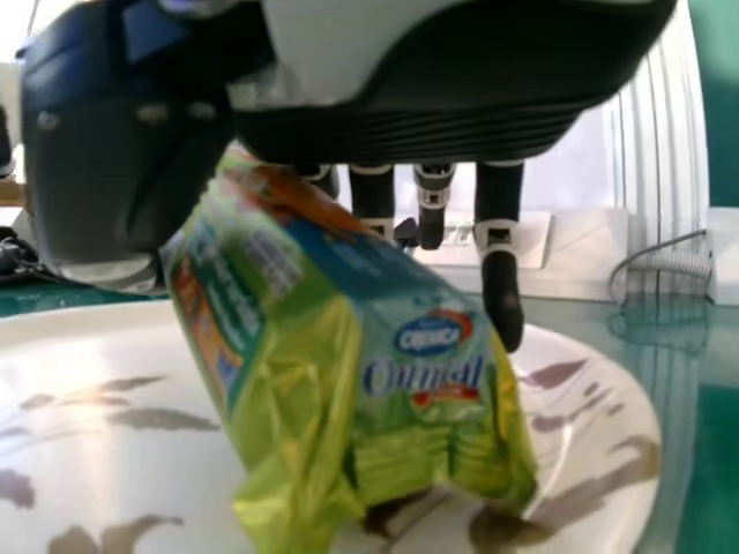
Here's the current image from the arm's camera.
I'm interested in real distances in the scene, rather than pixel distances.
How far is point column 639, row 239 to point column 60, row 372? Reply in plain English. roughly 54.5 cm
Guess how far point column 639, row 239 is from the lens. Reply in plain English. Approximately 47.1 cm.
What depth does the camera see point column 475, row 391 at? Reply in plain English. The camera is 8.2 cm from point column 475, row 391.
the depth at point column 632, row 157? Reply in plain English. 47.0 cm, roughly.
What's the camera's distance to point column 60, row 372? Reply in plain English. Around 14.9 cm.
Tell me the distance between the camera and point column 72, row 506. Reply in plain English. 6.7 cm or so.
